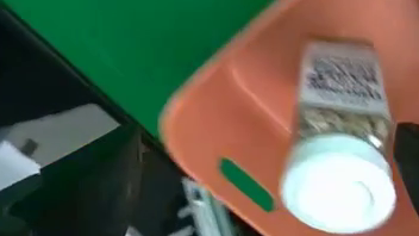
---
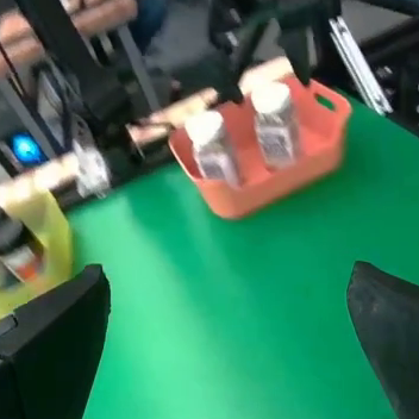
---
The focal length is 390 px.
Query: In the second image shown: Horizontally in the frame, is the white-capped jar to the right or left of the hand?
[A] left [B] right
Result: B
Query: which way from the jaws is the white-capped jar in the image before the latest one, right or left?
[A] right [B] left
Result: A
